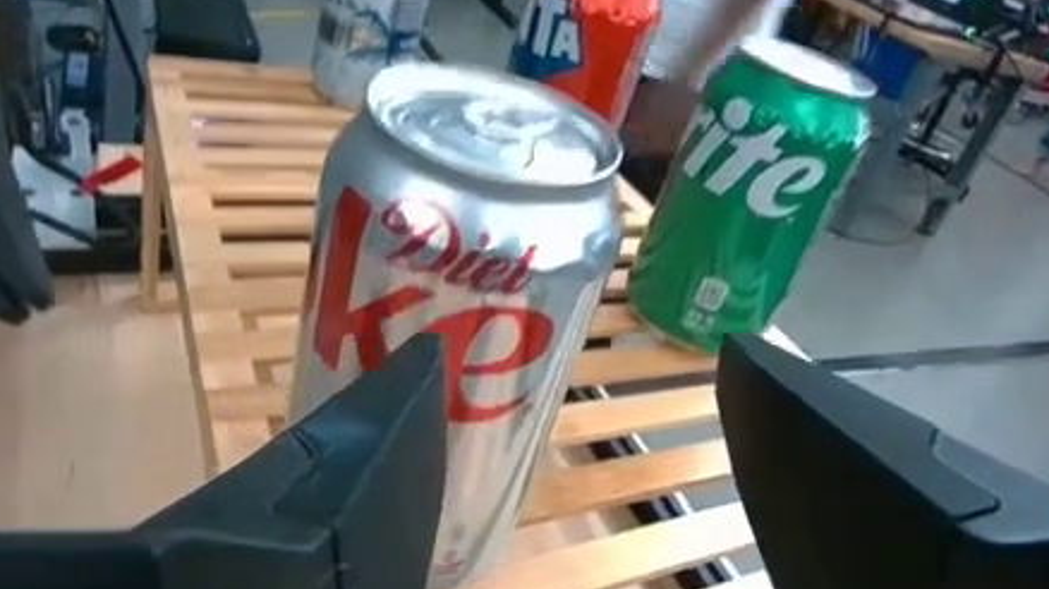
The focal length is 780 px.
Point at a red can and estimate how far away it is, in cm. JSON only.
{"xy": [590, 22], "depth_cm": 35.7}
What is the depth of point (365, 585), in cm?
6.7
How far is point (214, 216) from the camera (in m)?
0.320
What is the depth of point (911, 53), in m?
3.226
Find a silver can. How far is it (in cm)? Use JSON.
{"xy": [468, 214], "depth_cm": 14.1}
